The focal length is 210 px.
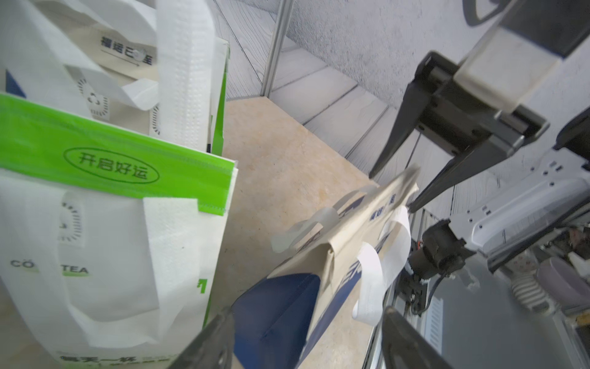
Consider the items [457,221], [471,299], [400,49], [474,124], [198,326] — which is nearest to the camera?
[474,124]

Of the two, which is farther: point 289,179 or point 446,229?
point 289,179

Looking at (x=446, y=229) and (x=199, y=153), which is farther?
(x=446, y=229)

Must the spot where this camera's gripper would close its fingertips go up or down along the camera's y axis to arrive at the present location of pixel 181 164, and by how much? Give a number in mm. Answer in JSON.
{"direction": "up", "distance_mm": 65}

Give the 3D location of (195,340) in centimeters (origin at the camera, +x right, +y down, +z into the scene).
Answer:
(-3.7, 4.7, 7.1)

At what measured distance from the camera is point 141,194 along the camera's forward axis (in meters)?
0.108

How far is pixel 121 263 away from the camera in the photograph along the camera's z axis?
0.399 feet

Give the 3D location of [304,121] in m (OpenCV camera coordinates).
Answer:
(0.012, -0.281, 0.855)

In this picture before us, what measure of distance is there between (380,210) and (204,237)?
0.431ft

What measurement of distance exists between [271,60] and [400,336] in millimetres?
878

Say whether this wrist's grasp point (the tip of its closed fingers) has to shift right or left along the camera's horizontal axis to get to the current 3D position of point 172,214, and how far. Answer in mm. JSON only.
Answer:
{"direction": "left", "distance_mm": 69}

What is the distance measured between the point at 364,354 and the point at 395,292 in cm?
15.7

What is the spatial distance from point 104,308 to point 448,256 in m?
0.516

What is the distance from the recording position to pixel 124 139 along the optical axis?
98 millimetres

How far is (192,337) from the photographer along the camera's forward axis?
189mm

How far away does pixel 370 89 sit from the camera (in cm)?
68.2

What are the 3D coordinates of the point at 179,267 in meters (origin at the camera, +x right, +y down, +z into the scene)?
(-0.073, 0.041, 0.123)

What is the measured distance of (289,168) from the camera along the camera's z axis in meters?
0.599

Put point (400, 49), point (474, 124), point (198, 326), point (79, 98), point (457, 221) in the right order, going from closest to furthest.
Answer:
point (79, 98) < point (474, 124) < point (198, 326) < point (457, 221) < point (400, 49)

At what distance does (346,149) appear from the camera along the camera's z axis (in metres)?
0.816

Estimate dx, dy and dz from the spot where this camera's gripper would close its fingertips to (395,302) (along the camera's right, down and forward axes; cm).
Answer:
(19.8, 16.5, 34.3)

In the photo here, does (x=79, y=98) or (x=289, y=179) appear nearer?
(x=79, y=98)

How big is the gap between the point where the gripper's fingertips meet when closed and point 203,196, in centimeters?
7.8

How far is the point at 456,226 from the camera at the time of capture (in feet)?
1.353

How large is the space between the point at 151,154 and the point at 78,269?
0.251ft

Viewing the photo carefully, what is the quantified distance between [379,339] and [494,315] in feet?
1.283

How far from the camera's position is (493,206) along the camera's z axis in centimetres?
37.1
